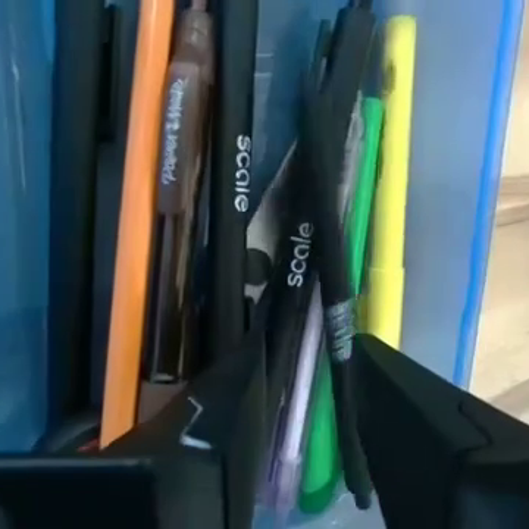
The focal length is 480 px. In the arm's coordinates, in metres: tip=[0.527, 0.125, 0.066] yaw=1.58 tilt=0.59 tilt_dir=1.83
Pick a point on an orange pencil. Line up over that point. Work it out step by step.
Orange pencil: pixel (155, 22)
Going straight down, the gripper lands at: (244, 319)
Gap right in the image: about -0.018 m
Gap up in the image: about 0.076 m
Image right, in the arm's axes = (cos(yaw), sin(yaw)) = (cos(1.58), sin(1.58)) = (-0.009, 1.000)
Image up, in the arm's axes = (-sin(yaw), cos(yaw)) = (-1.000, -0.009)
Move = gap right * image right + gap up * image up = -0.018 * (-0.009, 1.000) + 0.076 * (-1.000, -0.009) = (-0.076, -0.019) m
Target = tip + move = (0.527, 0.125) + (-0.076, -0.019) = (0.451, 0.106) m
Length of the move = sqrt((-0.076)^2 + (-0.019)^2) = 0.078 m
Lined up before moving (within 0.02 m)? 0.078 >= 0.02, so no
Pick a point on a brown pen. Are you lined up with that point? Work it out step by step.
Brown pen: pixel (171, 322)
Going straight down, the gripper lands at: (244, 319)
Gap right in the image: about -0.021 m
Gap up in the image: about 0.003 m
Image right, in the arm's axes = (cos(yaw), sin(yaw)) = (cos(1.58), sin(1.58)) = (-0.009, 1.000)
Image up, in the arm's axes = (-sin(yaw), cos(yaw)) = (-1.000, -0.009)
Move = gap right * image right + gap up * image up = -0.021 * (-0.009, 1.000) + 0.003 * (-1.000, -0.009) = (-0.003, -0.021) m
Target = tip + move = (0.527, 0.125) + (-0.003, -0.021) = (0.524, 0.104) m
Length of the move = sqrt((-0.003)^2 + (-0.021)^2) = 0.021 m
Lined up (within 0.02 m)? 0.021 >= 0.02, so no
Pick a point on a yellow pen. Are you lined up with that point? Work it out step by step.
Yellow pen: pixel (387, 252)
Going straight down, the gripper lands at: (244, 319)
Gap right in the image: about 0.048 m
Gap up in the image: about 0.016 m
Image right, in the arm's axes = (cos(yaw), sin(yaw)) = (cos(1.58), sin(1.58)) = (-0.009, 1.000)
Image up, in the arm's axes = (-sin(yaw), cos(yaw)) = (-1.000, -0.009)
Move = gap right * image right + gap up * image up = 0.048 * (-0.009, 1.000) + 0.016 * (-1.000, -0.009) = (-0.016, 0.048) m
Target = tip + move = (0.527, 0.125) + (-0.016, 0.048) = (0.511, 0.173) m
Length of the move = sqrt((-0.016)^2 + 0.048^2) = 0.051 m
Lined up (within 0.02 m)? 0.051 >= 0.02, so no
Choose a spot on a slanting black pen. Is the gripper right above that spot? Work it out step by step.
Slanting black pen: pixel (240, 30)
Going straight down, the gripper lands at: (244, 319)
Gap right in the image: about 0.002 m
Gap up in the image: about 0.076 m
Image right, in the arm's axes = (cos(yaw), sin(yaw)) = (cos(1.58), sin(1.58)) = (-0.009, 1.000)
Image up, in the arm's axes = (-sin(yaw), cos(yaw)) = (-1.000, -0.009)
Move = gap right * image right + gap up * image up = 0.002 * (-0.009, 1.000) + 0.076 * (-1.000, -0.009) = (-0.076, 0.001) m
Target = tip + move = (0.527, 0.125) + (-0.076, 0.001) = (0.451, 0.126) m
Length of the move = sqrt((-0.076)^2 + 0.001^2) = 0.076 m
Lined up (within 0.02 m)? 0.076 >= 0.02, so no
